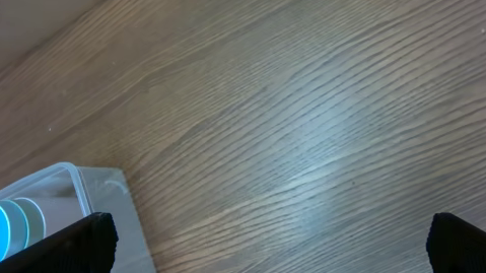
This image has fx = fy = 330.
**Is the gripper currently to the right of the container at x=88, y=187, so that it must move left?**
yes

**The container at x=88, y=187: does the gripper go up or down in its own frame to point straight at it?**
down

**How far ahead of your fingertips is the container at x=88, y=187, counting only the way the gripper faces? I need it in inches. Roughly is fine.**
9 in

